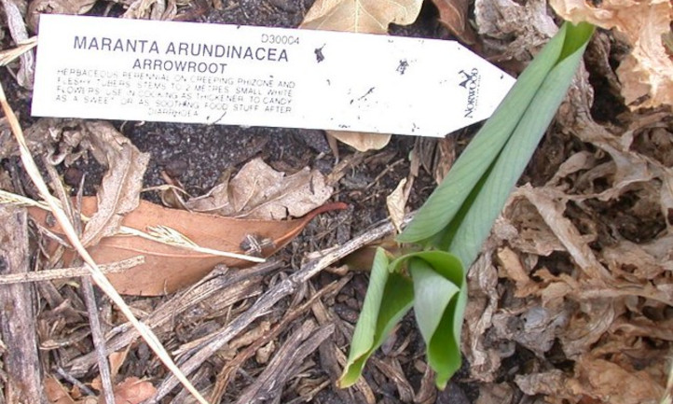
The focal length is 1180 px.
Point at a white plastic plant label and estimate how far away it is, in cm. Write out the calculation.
Location: (260, 78)
Endpoints: (36, 67), (506, 90)
Apparent span = √((506 - 36)² + (90 - 67)²) = 471 px
True span ≈ 12.9 cm
Depth = focal length × true span / apparent span = 1180 × 12.9 / 471 = 32.3 cm
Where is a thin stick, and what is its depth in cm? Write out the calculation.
Location: (273, 299)
Endpoints: (152, 398), (411, 214)
Apparent span = √((411 - 152)² + (398 - 214)²) = 318 px
True span ≈ 8.7 cm
Depth = focal length × true span / apparent span = 1180 × 8.7 / 318 = 32.3 cm
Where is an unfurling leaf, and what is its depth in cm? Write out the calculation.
Location: (470, 211)
Endpoints: (347, 384), (573, 26)
Apparent span = √((573 - 347)² + (384 - 26)²) = 423 px
True span ≈ 9.3 cm
Depth = focal length × true span / apparent span = 1180 × 9.3 / 423 = 25.9 cm
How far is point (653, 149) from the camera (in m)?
0.315
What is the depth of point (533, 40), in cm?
32.0
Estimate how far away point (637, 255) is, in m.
0.306
